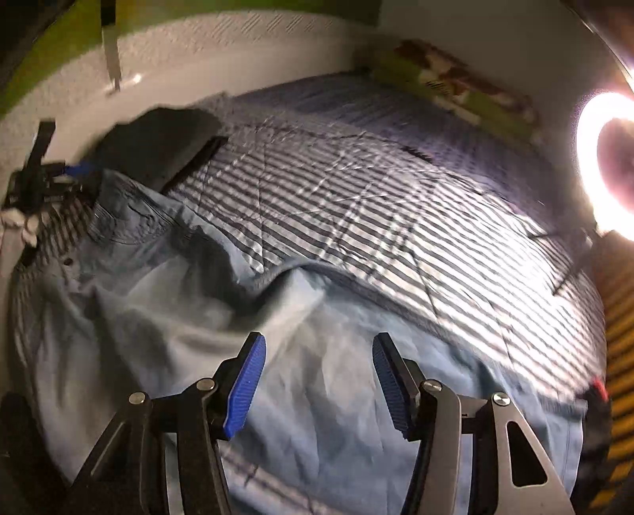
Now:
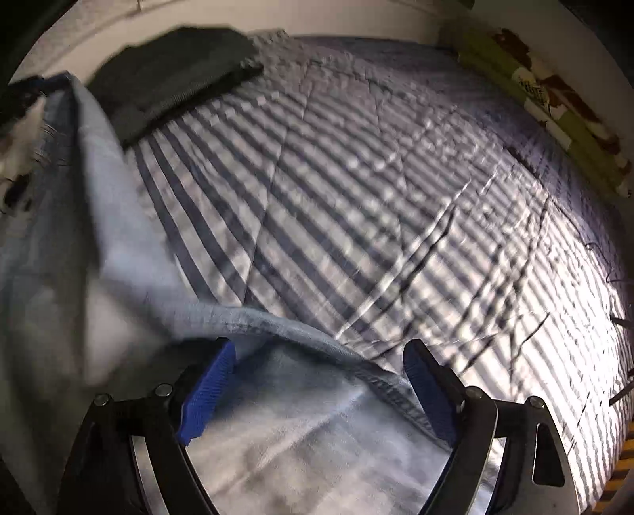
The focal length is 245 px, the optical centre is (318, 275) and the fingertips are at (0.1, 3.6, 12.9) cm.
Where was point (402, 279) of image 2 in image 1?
[337, 238]
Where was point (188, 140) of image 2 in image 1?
[198, 194]
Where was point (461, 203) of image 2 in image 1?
[366, 195]
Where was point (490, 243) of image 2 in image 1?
[387, 211]
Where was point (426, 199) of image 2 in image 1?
[344, 199]
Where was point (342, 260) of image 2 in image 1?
[305, 237]
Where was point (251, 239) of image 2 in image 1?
[259, 237]
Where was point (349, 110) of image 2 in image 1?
[291, 158]
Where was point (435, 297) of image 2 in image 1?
[357, 242]
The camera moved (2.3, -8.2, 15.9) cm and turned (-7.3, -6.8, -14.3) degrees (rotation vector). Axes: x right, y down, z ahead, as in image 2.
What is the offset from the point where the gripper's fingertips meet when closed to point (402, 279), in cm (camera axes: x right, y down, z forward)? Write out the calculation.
Same point in image 1: (337, 238)
Lens distortion: small
With the camera's turn undone = (337, 238) rotated by (7.3, 6.8, 14.3) degrees = (380, 214)
Disparity in y = 214 - 279 = -65 px
Pixels from centre = 214 - 275 = -61 px
Depth = (focal length * move down - pixels from centre * move ahead) / disparity = (245 * (-8.2) - (-61) * 15.9) / (-65) = (-2009 - (-969.9)) / (-65) = -1039.1 / (-65) = 16.0 cm
Right of the camera ~ 5.7 cm
Down from the camera ~ 0.3 cm
From the fingertips = (right, down, depth) - fingertips = (5.7, 0.3, 16.0) - (0.1, 3.6, 12.9) = (5.6, -3.3, 3.1) cm
If I closed now, would that point be between the fingertips? no
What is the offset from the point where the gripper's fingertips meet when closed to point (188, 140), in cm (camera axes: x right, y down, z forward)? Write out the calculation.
Same point in image 1: (198, 194)
Lens distortion: too large to triangulate
Estimated depth ~ 20.7 cm
Right of the camera ~ -14.2 cm
Down from the camera ~ -14.5 cm
From the fingertips = (right, down, depth) - fingertips = (-14.2, -14.5, 20.7) - (0.1, 3.6, 12.9) = (-14.3, -18.1, 7.8) cm
If I closed now, would that point be between the fingertips? no
